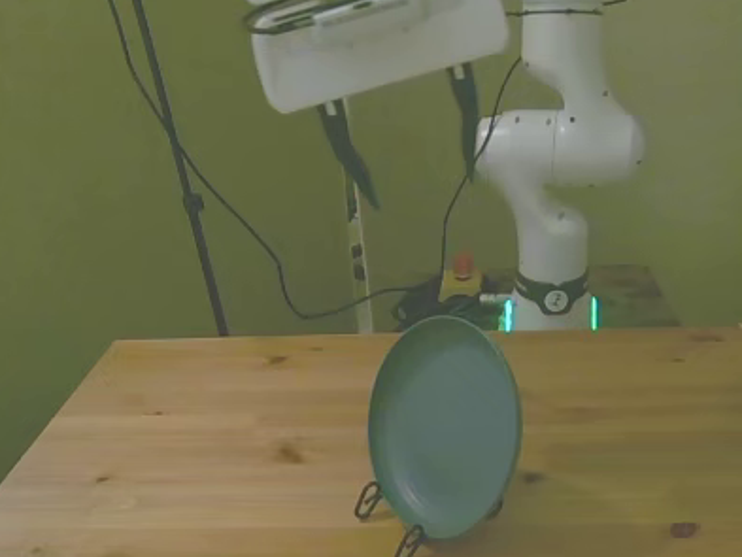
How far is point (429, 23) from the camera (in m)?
0.563
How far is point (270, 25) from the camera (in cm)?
55.9
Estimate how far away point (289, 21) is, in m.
0.560
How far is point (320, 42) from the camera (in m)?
0.569
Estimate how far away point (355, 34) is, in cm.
56.7
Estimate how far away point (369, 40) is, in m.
0.569
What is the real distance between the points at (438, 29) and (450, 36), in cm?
1.0
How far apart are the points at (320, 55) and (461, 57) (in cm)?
11.1
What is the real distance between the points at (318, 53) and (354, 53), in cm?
2.8
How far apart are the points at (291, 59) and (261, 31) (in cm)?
2.9
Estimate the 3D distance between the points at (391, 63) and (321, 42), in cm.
5.6
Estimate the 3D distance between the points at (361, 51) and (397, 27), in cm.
3.3
